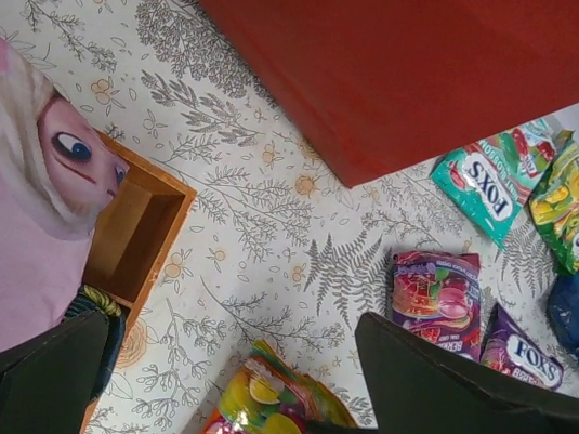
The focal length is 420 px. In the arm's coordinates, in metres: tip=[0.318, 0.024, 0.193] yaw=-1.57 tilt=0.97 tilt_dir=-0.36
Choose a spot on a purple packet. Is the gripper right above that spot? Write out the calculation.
Purple packet: at (435, 305)
Spot straight below the gripper: (136, 296)
Offset right in the picture ≈ 0.300 m
Offset up in the picture ≈ -0.019 m
Picture right, in the arm's axes = (cos(yaw), sin(yaw)) = (cos(-1.57), sin(-1.57)) = (0.001, -1.000)
Picture up, in the arm's axes = (-sin(yaw), cos(yaw)) = (1.000, 0.001)
Move = offset right × picture right + offset up × picture up = 0.300 × (0.001, -1.000) + (-0.019) × (1.000, 0.001) = (-0.019, -0.300) m
New position = tip + move = (0.318, 0.024) + (-0.019, -0.300) = (0.299, -0.276) m
Distance to move = √((-0.019)² + (-0.300)²) = 0.301 m
Lined up (within 0.02 m)? 0.301 ≥ 0.02, so no
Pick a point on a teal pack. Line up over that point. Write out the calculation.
Teal pack: at (490, 175)
Spot straight below the gripper: (136, 296)
Offset right in the picture ≈ 0.405 m
Offset up in the picture ≈ 0.123 m
Picture right, in the arm's axes = (cos(yaw), sin(yaw)) = (cos(-1.57), sin(-1.57)) = (0.001, -1.000)
Picture up, in the arm's axes = (-sin(yaw), cos(yaw)) = (1.000, 0.001)
Move = offset right × picture right + offset up × picture up = 0.405 × (0.001, -1.000) + 0.123 × (1.000, 0.001) = (0.123, -0.405) m
New position = tip + move = (0.318, 0.024) + (0.123, -0.405) = (0.441, -0.381) m
Distance to move = √(0.123² + (-0.405)²) = 0.423 m
Lined up before moving (within 0.02 m)? 0.423 ≥ 0.02, so no
